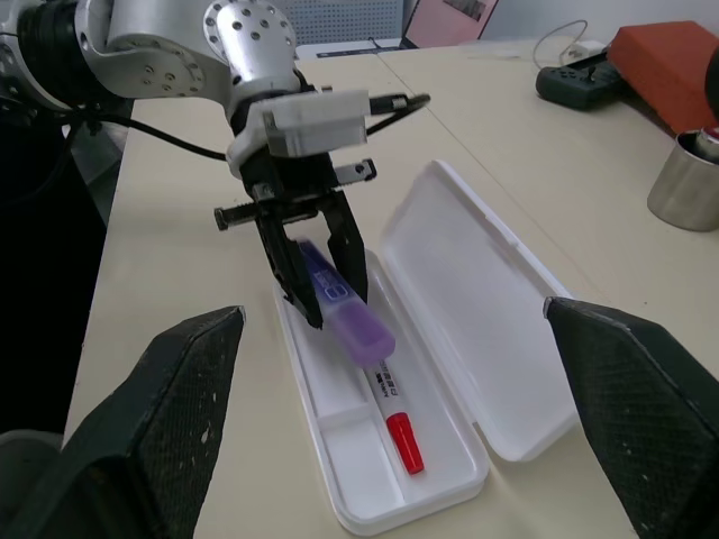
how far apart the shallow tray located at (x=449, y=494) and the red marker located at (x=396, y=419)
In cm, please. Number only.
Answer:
4.8
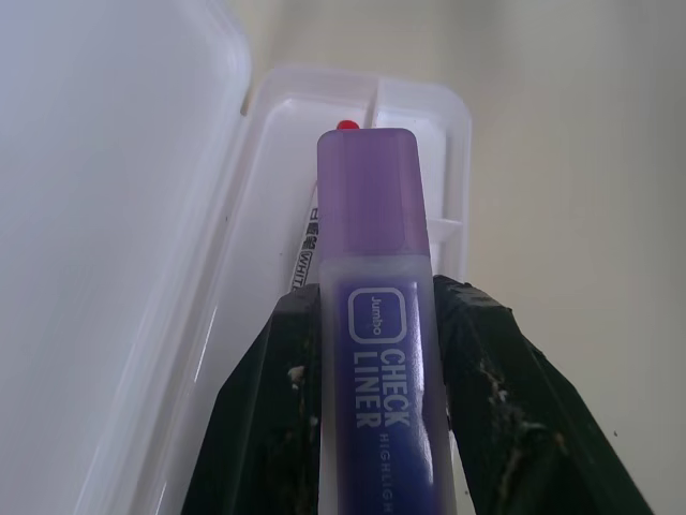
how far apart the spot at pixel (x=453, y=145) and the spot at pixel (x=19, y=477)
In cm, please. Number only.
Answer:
17.9
